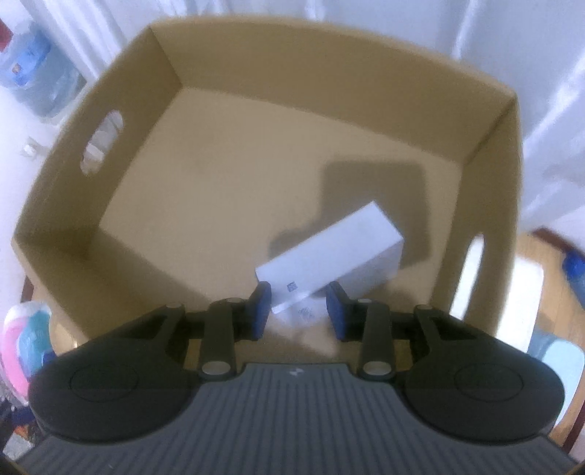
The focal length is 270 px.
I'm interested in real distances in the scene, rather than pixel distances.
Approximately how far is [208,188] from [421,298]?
0.23 meters

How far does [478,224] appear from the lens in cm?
18.6

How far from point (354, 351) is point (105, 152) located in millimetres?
331

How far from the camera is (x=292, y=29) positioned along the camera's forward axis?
184 mm

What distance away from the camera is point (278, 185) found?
26.9 cm

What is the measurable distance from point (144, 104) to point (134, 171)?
83mm

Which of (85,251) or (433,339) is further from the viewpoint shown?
(85,251)

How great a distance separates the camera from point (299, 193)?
265 millimetres

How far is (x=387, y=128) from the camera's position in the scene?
256 mm

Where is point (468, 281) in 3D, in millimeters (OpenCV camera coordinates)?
(150, 46, 219)

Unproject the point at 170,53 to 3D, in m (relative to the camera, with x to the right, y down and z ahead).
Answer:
(-0.156, -0.206, 0.244)

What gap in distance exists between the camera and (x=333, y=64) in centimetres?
20.6

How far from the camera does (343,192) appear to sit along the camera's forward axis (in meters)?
0.26

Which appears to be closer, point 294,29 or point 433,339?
point 433,339

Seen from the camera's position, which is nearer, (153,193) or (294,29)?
(294,29)

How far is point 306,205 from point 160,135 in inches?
8.22

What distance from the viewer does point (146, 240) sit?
26.5cm

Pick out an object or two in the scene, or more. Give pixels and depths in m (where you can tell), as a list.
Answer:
- white carton (329, 255): 0.142 m
- water bottle (36, 76)
